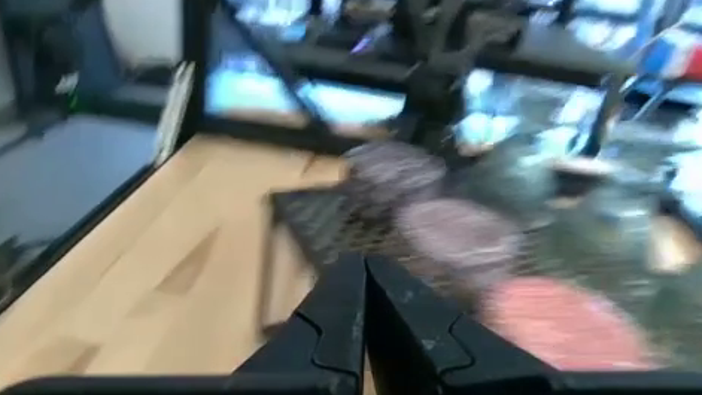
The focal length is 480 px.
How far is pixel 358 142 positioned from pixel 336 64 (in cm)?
34.4

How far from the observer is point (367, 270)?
0.095 metres

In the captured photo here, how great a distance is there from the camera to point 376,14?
0.484 m

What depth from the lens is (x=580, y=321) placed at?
0.662 ft

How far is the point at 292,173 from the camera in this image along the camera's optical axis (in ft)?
2.197

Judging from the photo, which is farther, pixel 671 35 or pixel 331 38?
pixel 671 35

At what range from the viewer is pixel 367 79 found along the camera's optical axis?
1.022m

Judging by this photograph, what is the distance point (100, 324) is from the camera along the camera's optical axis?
385 mm

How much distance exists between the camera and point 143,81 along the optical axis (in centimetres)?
346.4

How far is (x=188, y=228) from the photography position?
521mm

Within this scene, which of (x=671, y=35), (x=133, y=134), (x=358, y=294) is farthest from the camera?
(x=671, y=35)

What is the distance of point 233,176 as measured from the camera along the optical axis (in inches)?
25.14

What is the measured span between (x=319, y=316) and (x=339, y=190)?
279 millimetres

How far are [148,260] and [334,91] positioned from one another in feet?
2.144

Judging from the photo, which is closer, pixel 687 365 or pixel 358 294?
pixel 358 294

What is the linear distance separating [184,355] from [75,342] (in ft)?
0.283

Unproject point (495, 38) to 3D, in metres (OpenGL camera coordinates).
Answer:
(0.140, 0.156, -0.480)

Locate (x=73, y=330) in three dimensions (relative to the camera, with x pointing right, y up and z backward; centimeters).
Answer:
(-22.3, -10.6, -37.7)

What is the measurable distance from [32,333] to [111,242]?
12.9 cm

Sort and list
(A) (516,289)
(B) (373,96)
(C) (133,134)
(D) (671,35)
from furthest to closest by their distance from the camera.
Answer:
1. (D) (671,35)
2. (B) (373,96)
3. (C) (133,134)
4. (A) (516,289)

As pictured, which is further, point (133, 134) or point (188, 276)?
point (133, 134)

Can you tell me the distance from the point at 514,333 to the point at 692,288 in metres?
0.120

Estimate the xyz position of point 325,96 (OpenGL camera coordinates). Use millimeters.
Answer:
(-54, 209, -997)
